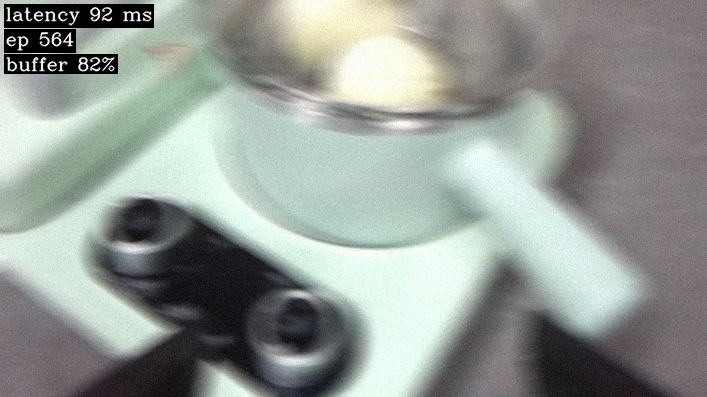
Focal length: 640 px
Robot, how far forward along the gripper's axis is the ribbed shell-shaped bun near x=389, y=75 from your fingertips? About 17.8 centimeters, forward only.
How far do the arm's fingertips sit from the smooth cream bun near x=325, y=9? Around 21.8 centimeters, I'd say.
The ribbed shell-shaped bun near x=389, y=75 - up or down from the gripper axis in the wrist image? Move the hand up.
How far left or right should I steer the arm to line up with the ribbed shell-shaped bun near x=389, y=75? Estimate: 0.9 centimeters to the right.
